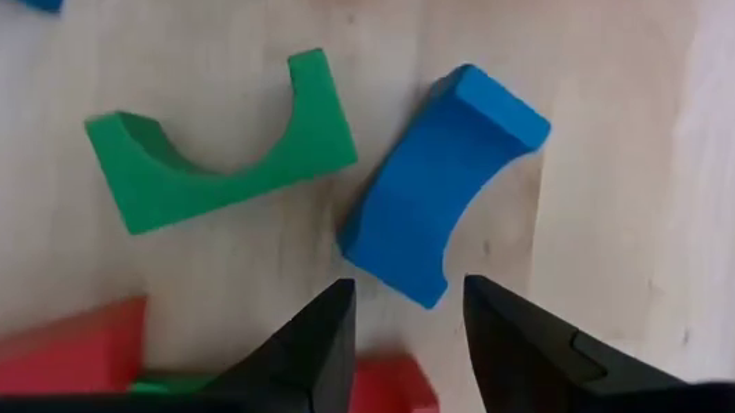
<question>Give me the range from the camera to point <365, 42>.
A. 19.6 cm
B. 13.8 cm
C. 27.9 cm</question>
<answer>B</answer>
<question>Please tell me the depth of point <141, 46> as seen from the camera.
A. 23.0 cm
B. 12.9 cm</question>
<answer>B</answer>
<question>How far into the scene is point <205, 116>, counting from the camera?
A. 13.4 cm
B. 23.8 cm</question>
<answer>A</answer>
<question>Estimate the distance between the camera and point <196, 279>.
A. 19.5 cm
B. 27.3 cm
C. 13.9 cm</question>
<answer>C</answer>
<question>camera to point <221, 156> distance pls
A. 3.4 cm
B. 6.8 cm
C. 13.6 cm
D. 1.7 cm</question>
<answer>C</answer>
